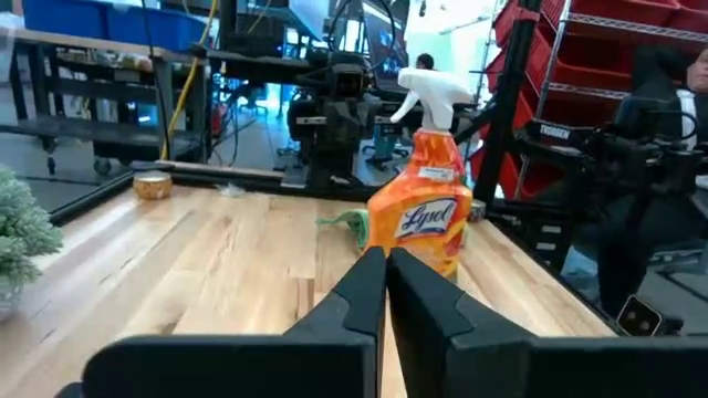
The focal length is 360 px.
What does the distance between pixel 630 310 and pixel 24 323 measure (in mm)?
664

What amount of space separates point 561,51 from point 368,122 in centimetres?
274.9

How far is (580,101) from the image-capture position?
8.557ft

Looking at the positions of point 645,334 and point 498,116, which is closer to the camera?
point 645,334

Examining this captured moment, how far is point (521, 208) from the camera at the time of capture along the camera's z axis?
0.880 metres

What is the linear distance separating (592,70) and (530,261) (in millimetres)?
2533

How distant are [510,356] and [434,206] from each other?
38.6 cm

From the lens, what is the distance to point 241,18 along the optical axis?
3.685ft

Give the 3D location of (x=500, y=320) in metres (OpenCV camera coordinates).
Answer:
(0.025, 0.021, 0.063)

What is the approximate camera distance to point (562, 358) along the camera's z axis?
34mm

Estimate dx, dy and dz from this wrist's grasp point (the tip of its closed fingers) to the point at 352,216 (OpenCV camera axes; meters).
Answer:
(-0.018, 0.004, 0.496)

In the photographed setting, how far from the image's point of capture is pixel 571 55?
2.643m

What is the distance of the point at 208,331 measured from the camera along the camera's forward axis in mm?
369

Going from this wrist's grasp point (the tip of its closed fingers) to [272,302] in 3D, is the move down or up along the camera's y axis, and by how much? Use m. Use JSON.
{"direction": "down", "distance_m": 0.101}

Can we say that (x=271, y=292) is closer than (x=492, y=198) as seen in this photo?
Yes

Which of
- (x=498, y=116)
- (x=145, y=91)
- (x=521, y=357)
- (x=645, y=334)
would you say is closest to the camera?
(x=521, y=357)

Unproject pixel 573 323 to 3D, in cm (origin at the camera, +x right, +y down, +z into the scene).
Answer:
(27.9, 15.6, 45.7)

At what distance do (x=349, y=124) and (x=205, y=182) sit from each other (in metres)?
0.407

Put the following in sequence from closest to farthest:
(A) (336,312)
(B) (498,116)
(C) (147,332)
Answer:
(A) (336,312), (C) (147,332), (B) (498,116)

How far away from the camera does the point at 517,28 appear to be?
756 mm

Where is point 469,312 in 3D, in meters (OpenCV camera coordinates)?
(0.021, 0.020, 0.066)

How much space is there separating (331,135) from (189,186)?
1.293 ft

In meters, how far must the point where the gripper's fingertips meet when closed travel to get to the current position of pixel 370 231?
0.333

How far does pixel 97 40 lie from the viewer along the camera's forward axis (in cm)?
232.3

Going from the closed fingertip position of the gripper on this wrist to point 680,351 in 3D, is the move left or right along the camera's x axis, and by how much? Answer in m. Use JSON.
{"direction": "right", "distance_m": 0.021}

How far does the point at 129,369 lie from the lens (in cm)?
3.4

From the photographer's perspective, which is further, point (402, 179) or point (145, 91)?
point (145, 91)
